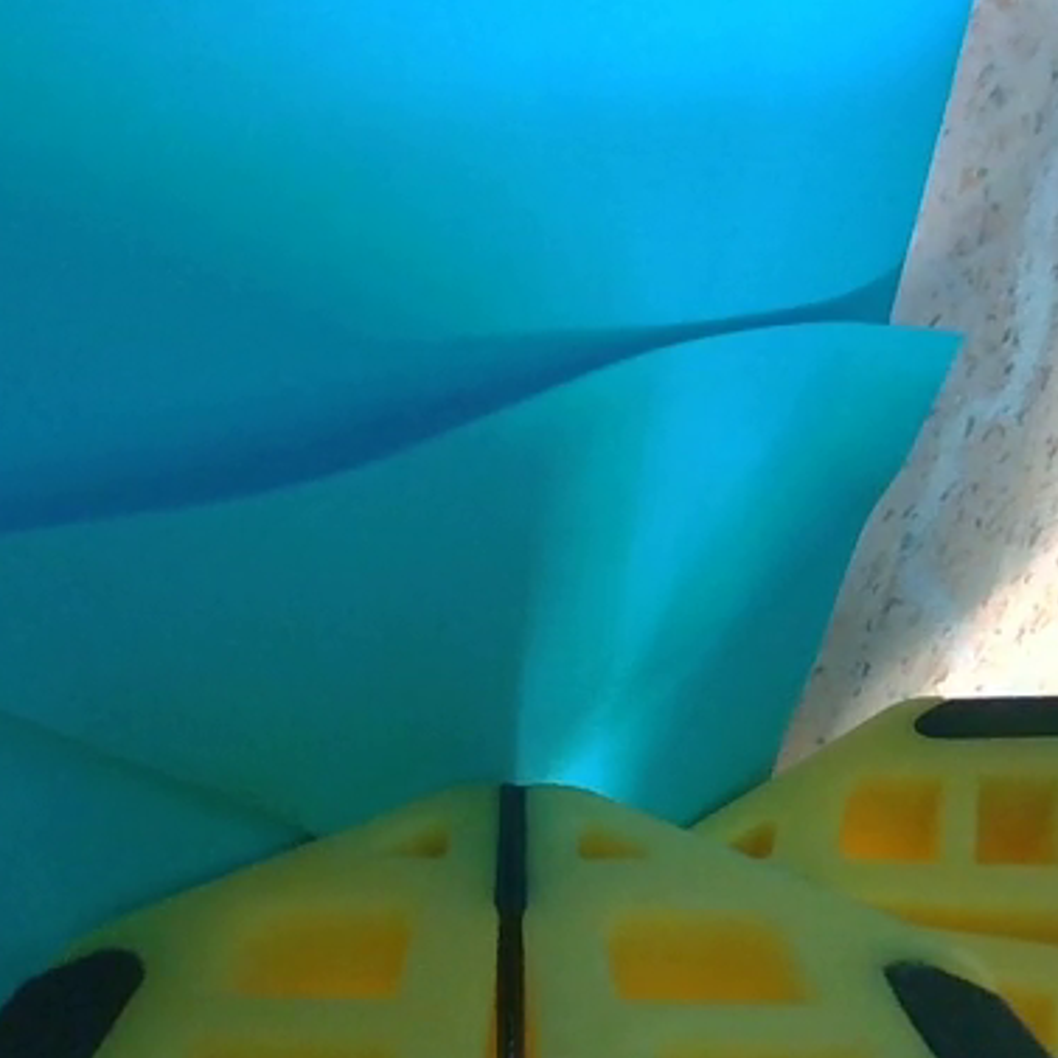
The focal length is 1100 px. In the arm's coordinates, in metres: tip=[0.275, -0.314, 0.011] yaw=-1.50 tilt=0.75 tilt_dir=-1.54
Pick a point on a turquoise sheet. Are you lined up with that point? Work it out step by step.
Turquoise sheet: pixel (256, 355)
Going straight down, the gripper lands at: (497, 825)
Gap right in the image ≈ -0.017 m
Gap up in the image ≈ 0.049 m
Image right, in the arm's axes = (cos(yaw), sin(yaw)) = (cos(-1.50), sin(-1.50)) = (0.071, -0.997)
Image up, in the arm's axes = (-sin(yaw), cos(yaw)) = (0.997, 0.071)
Move = gap right × image right + gap up × image up = -0.017 × (0.071, -0.997) + 0.049 × (0.997, 0.071) = (0.048, 0.020) m
Goal = tip + move = (0.275, -0.314) + (0.048, 0.020) = (0.323, -0.294) m
Distance to move = √(0.048² + 0.020²) = 0.052 m
Lined up (within 0.02 m)? 0.052 ≥ 0.02, so no
